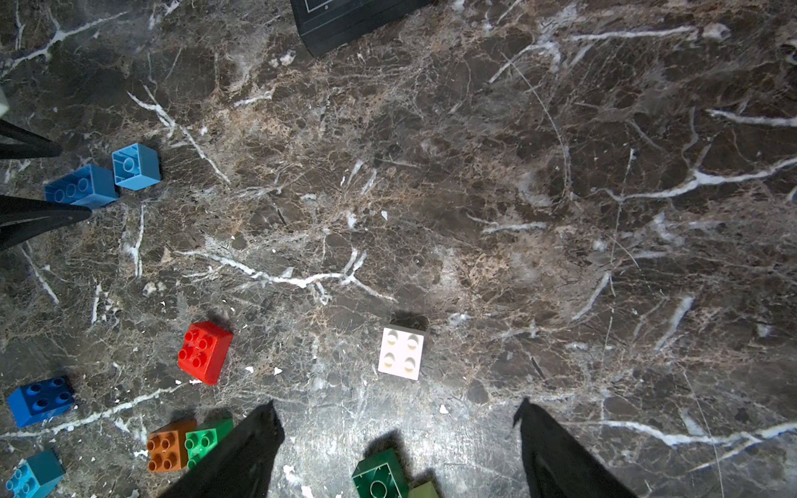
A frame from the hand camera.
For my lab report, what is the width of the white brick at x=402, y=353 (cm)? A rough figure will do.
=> 3 centimetres.
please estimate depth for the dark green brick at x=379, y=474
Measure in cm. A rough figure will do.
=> 22 centimetres.
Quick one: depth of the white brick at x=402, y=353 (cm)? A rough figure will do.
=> 22 centimetres.
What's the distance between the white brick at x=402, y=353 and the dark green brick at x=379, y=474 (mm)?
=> 89 millimetres.
